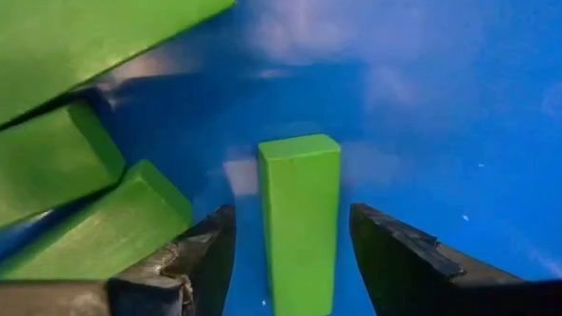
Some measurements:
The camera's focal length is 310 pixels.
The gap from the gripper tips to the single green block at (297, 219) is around 7 millimeters.
